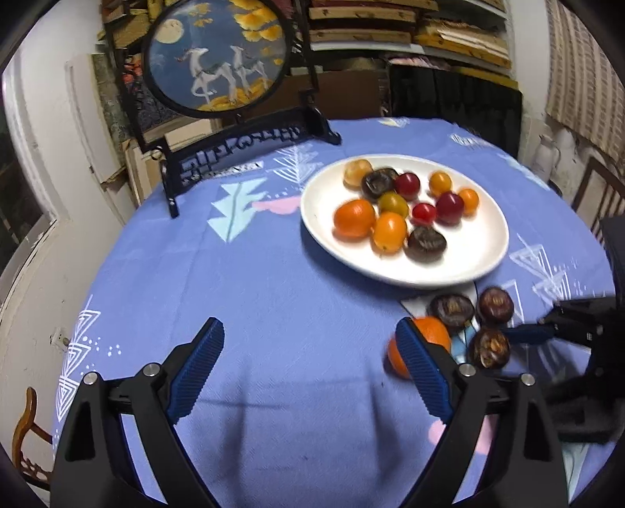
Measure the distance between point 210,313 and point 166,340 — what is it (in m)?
0.057

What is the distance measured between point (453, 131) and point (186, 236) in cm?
68.7

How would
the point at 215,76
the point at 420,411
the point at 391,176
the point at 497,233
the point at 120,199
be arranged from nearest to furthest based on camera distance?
the point at 420,411 → the point at 497,233 → the point at 391,176 → the point at 215,76 → the point at 120,199

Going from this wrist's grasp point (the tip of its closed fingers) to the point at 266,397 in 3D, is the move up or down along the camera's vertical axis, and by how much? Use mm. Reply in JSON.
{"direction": "down", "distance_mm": 71}

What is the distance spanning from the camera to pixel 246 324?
20.6 centimetres

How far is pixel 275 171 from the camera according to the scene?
16.45 inches

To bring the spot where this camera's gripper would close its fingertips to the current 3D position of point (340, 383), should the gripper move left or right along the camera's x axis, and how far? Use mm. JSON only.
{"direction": "right", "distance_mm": 23}

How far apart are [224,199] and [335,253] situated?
0.815 ft

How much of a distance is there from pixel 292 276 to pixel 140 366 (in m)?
0.186

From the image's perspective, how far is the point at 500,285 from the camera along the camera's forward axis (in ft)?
0.630

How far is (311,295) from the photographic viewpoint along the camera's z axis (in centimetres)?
22.2

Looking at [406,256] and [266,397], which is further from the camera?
[406,256]

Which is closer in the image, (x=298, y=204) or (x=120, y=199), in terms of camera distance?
(x=298, y=204)

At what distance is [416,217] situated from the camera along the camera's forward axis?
0.251m

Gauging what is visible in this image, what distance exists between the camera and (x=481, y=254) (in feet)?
0.697

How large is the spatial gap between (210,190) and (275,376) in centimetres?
35.3

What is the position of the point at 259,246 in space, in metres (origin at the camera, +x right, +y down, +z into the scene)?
(-0.058, -0.012, 0.279)

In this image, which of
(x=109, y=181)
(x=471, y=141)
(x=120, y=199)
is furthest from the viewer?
(x=120, y=199)

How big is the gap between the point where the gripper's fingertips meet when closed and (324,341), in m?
0.067

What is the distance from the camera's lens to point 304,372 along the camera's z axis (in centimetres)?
16.9

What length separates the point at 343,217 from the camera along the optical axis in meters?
0.233

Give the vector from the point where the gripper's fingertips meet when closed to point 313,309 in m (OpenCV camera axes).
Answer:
(0.004, 0.012, 0.080)

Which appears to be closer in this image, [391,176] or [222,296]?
[222,296]

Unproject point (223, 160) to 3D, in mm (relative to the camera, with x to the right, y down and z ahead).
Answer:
(-176, -198, 445)

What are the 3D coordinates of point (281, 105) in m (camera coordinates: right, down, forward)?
(-0.139, -0.761, 1.029)

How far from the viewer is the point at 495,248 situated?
0.652 feet

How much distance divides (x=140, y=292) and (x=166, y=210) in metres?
0.203
